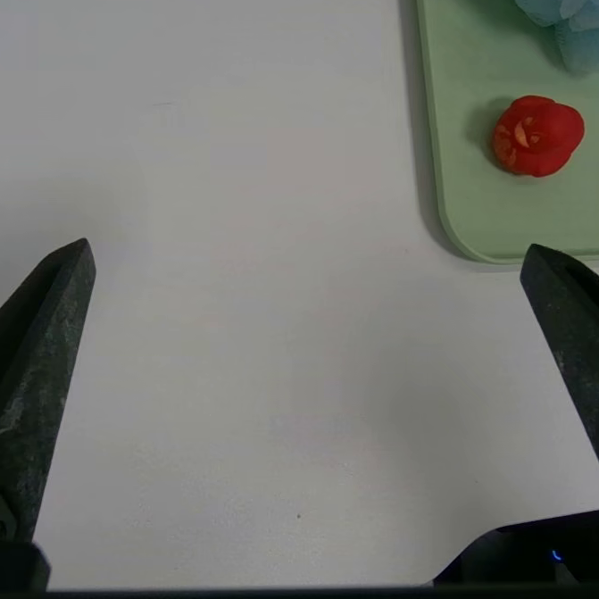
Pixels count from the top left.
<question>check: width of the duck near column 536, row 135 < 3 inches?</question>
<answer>Yes.</answer>
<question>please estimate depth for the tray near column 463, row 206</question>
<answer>Approximately 0.326 metres.</answer>
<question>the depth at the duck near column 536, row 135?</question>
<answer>Approximately 0.314 metres.</answer>
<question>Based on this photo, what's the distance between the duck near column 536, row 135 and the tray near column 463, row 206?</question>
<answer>Approximately 0.054 metres.</answer>
